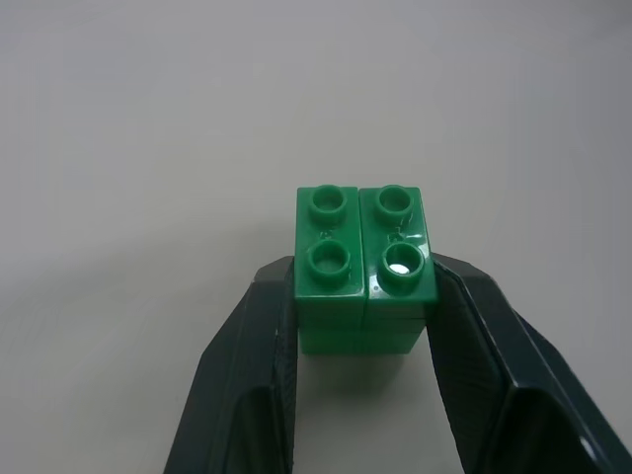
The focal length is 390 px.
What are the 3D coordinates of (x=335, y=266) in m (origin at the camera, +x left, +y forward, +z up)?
(-0.004, 0.084, -0.006)

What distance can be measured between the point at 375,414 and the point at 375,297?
3.1cm

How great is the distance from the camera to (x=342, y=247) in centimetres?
8.1

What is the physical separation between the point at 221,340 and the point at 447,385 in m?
0.04

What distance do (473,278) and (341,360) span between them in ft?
0.13

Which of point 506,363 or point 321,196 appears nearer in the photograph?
point 506,363

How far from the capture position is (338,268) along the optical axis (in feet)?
0.27

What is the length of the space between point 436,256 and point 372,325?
0.02 metres

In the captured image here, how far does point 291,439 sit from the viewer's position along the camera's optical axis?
72mm

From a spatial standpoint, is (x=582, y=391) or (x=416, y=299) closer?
(x=582, y=391)

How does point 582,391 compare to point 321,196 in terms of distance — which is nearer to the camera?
point 582,391

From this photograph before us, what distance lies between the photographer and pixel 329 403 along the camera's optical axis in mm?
92

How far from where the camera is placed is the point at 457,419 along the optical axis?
7.2 centimetres

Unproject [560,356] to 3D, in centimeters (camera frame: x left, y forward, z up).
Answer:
(-3.9, 6.2, -1.9)

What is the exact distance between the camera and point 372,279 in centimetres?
8.2

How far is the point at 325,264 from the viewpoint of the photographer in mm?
84

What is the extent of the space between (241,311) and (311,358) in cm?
3.6

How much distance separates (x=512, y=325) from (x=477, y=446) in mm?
22

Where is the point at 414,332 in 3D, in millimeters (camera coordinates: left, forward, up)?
(-24, 94, -23)

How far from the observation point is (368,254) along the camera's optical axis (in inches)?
3.36

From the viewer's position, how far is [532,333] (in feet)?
0.21
